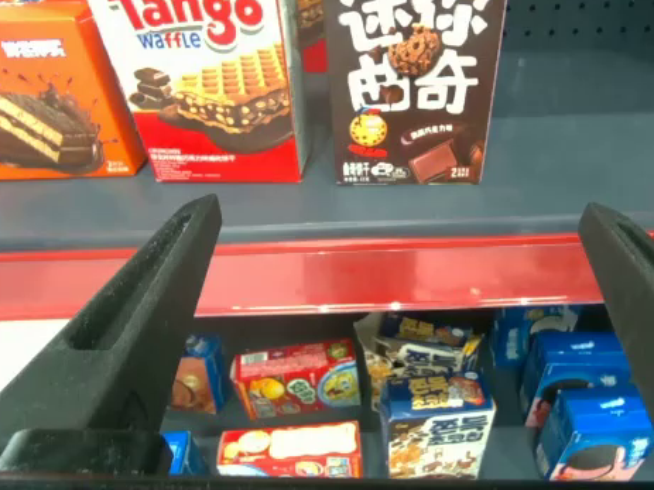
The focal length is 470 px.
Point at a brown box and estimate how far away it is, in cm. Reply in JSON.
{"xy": [411, 30], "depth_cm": 23.4}
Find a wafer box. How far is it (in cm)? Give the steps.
Location: (198, 36)
Endpoints: (119, 81), (301, 81)
Size in the image = 301 - 119 = 182 px
Physical size ~ 10.1 cm
Distance = focal length * physical size / size in the image = 470 * 10.1 / 182 = 26.1 cm
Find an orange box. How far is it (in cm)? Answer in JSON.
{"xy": [19, 110], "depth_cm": 27.6}
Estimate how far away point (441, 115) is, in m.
0.264
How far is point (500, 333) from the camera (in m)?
0.591
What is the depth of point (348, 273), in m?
0.259
